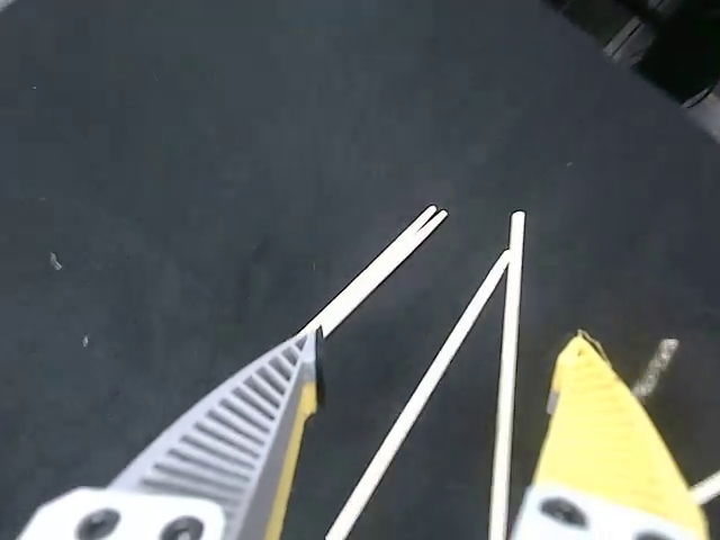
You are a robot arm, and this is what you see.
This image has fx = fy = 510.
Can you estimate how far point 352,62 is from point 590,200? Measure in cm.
approx. 16.8cm

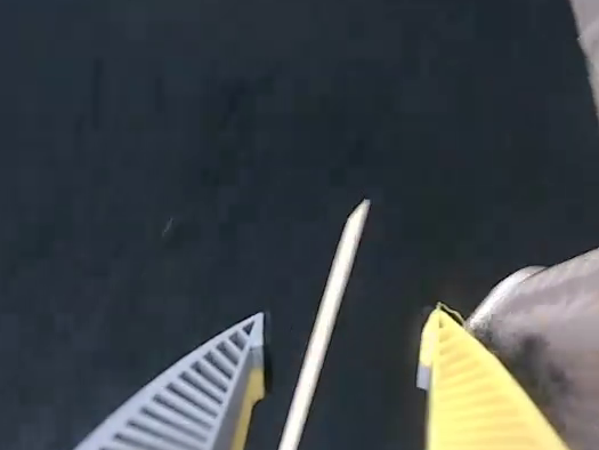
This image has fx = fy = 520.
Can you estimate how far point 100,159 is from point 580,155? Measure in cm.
approx. 28.4cm

